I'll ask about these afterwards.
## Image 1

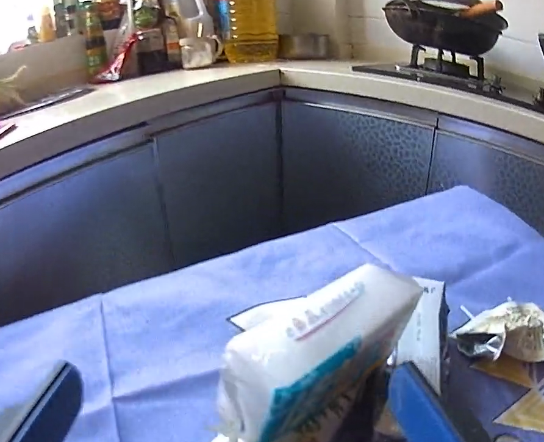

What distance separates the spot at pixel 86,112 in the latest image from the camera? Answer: 537 millimeters.
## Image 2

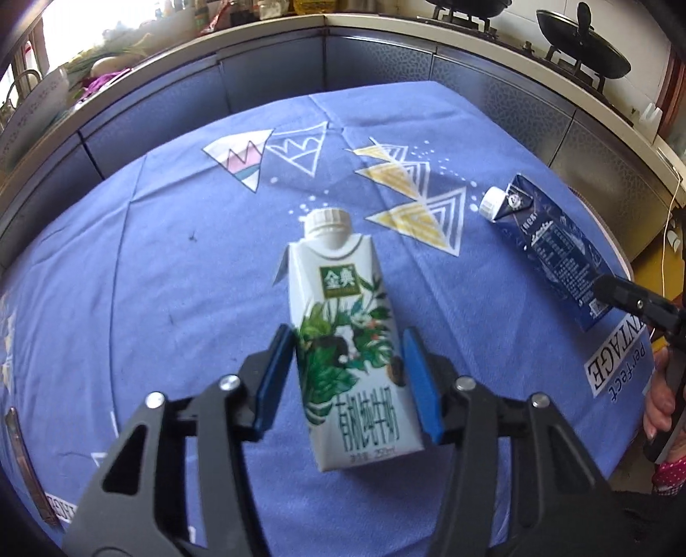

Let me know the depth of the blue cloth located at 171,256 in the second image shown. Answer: 189 millimeters.
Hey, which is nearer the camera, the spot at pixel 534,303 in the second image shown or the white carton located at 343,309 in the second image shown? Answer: The white carton located at 343,309 in the second image shown.
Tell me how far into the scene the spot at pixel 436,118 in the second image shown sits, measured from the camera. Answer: 285 millimeters.
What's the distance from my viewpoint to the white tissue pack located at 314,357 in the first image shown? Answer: 128 millimeters.
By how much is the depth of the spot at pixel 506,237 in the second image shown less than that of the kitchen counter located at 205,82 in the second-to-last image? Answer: 492 millimeters.
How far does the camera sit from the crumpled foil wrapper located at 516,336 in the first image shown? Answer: 226 millimeters.
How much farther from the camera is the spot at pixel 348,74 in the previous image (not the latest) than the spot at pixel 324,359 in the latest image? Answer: 651 millimeters.
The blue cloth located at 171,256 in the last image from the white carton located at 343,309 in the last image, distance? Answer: 166 millimeters.
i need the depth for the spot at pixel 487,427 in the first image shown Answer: 200 millimeters.
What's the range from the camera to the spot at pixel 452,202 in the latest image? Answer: 213 millimeters.
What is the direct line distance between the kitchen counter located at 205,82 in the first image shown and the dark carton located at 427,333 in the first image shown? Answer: 626 millimeters.
